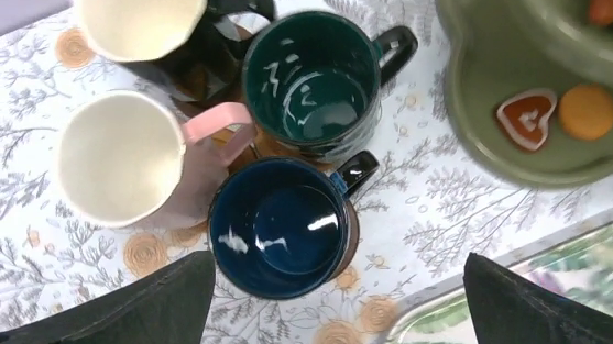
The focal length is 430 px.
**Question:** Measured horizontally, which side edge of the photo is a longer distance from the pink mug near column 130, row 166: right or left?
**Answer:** Right

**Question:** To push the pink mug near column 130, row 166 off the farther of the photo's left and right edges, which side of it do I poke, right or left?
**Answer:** Left

